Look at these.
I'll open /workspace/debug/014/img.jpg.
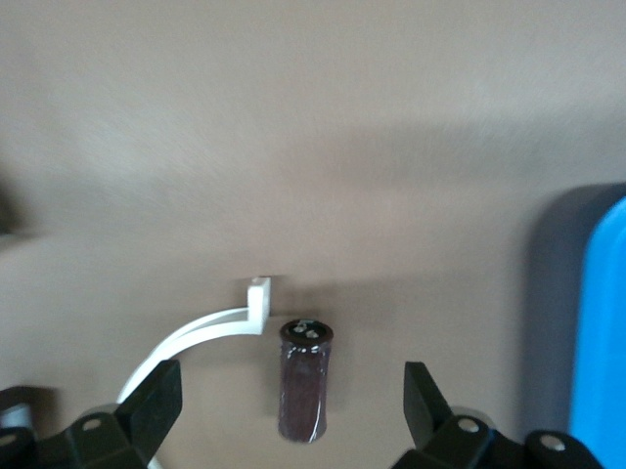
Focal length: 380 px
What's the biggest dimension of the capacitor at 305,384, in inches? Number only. 2.6
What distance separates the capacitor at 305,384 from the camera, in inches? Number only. 8.0
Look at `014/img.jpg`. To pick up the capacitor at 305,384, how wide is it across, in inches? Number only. 1.0
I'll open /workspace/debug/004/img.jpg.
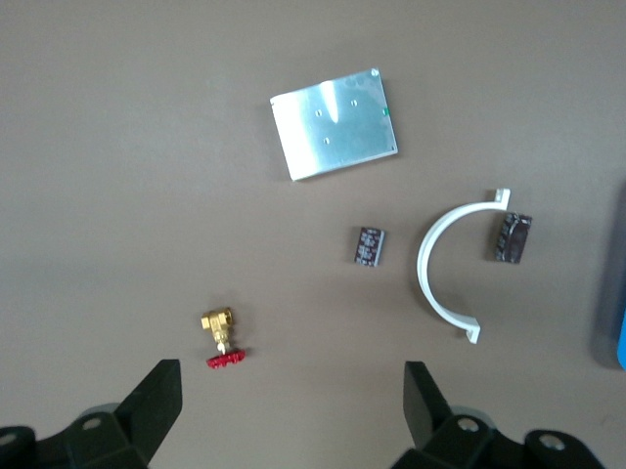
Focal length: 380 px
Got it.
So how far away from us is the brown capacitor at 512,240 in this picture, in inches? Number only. 18.2
